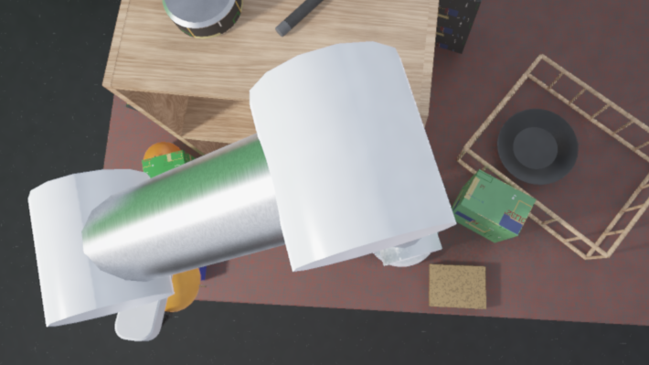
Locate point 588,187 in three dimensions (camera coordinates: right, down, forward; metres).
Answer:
(0.488, 0.008, 0.948)

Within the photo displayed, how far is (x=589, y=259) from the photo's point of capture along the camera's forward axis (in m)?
0.910

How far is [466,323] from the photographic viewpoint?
1.673m

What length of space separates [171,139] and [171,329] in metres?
0.946

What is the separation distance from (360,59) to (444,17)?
69.7 cm

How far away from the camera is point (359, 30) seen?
1.880 ft

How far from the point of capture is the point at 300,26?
581 mm

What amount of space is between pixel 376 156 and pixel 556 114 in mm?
812

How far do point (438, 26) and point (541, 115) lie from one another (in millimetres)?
259

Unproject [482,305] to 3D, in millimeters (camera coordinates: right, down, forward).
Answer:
(276, 216, 908)

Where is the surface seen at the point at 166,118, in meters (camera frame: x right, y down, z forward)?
(-0.227, -0.092, 0.746)

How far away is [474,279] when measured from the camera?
0.917m

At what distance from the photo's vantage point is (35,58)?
200.8 centimetres

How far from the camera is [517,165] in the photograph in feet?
3.149

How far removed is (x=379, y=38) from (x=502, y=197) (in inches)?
14.40

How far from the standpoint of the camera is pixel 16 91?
78.32 inches

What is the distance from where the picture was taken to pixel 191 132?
0.803 metres
